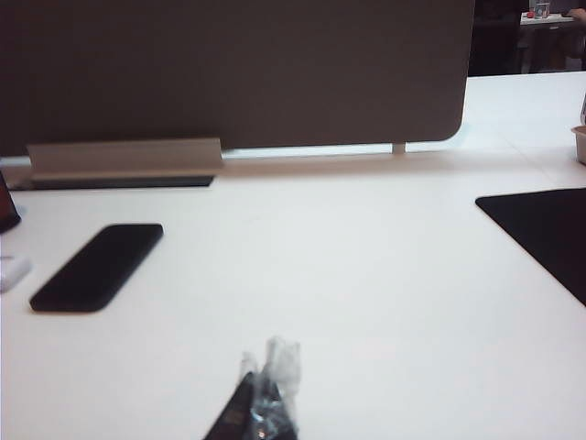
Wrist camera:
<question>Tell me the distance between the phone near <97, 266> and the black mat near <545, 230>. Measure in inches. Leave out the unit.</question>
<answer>20</answer>
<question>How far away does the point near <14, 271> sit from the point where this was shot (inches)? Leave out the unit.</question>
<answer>18</answer>
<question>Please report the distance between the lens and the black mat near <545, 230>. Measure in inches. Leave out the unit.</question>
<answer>19</answer>
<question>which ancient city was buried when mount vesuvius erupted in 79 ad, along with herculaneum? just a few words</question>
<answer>pompeii, in italy</answer>
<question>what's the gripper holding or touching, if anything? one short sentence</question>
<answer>it doesn't seem to be holding or touching any of the things on the desk.</answer>
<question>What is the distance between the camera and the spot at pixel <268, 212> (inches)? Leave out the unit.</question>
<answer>23</answer>
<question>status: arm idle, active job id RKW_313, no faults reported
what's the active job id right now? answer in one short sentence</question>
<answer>the active job id is RKW_313.</answer>
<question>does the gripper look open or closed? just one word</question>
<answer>closed</answer>
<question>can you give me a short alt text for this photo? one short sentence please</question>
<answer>a white desk with a black phone on the left, a flat black item on the right and a dark panel across the back.</answer>
